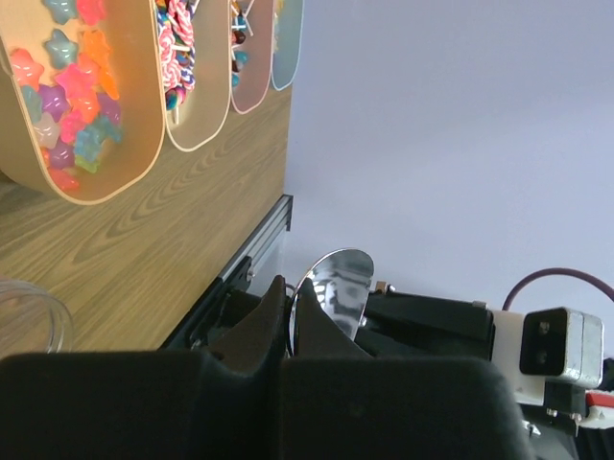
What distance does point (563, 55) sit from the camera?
555mm

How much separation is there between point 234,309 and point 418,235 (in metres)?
0.403

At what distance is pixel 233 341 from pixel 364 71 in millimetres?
647

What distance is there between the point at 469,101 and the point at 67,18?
22.94 inches

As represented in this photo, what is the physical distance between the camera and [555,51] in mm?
555

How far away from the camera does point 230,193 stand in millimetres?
524

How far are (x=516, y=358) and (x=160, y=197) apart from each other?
1.079 ft

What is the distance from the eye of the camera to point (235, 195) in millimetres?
541

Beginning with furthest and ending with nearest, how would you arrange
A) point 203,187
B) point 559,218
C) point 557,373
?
point 559,218, point 203,187, point 557,373

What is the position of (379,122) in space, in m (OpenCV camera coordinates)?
(0.127, -0.204, 0.679)

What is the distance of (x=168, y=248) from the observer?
0.406 meters

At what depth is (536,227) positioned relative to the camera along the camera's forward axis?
692mm

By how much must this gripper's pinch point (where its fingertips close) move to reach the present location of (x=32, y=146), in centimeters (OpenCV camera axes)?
(-12.8, -6.2, 3.1)

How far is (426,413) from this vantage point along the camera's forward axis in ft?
0.098

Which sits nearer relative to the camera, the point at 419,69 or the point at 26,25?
the point at 26,25

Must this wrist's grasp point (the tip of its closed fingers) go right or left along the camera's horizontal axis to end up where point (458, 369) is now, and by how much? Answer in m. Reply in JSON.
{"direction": "right", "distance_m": 0.019}

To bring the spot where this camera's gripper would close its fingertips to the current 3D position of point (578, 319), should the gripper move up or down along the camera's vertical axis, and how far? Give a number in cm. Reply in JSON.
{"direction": "down", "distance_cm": 3.0}

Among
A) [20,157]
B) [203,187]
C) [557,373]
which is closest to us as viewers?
[20,157]

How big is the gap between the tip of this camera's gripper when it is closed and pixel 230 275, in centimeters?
46.7

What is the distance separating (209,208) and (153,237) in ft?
0.369

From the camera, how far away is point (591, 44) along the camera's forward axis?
1.774 feet

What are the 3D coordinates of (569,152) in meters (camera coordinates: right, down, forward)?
(0.430, -0.135, 0.615)

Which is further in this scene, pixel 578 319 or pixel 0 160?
pixel 578 319

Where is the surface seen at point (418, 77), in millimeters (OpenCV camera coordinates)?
(183, -264, 625)

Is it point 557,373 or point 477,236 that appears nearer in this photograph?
point 557,373

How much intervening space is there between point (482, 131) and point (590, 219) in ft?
0.832

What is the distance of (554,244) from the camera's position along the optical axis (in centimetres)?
70.0
